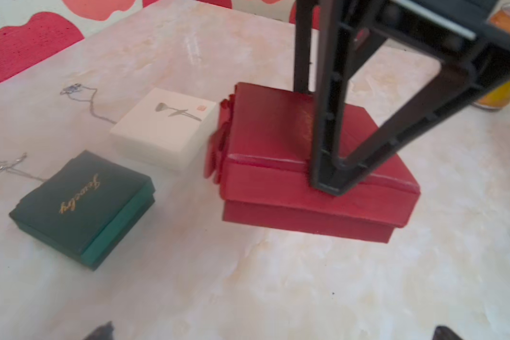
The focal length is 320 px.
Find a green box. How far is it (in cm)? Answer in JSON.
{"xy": [79, 204], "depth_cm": 28.2}
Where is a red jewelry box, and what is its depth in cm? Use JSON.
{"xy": [268, 145], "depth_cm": 13.5}
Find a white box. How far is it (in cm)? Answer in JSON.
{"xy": [164, 124], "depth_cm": 35.8}
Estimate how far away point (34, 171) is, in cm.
35.6
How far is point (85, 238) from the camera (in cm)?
26.0
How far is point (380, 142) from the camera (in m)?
0.119
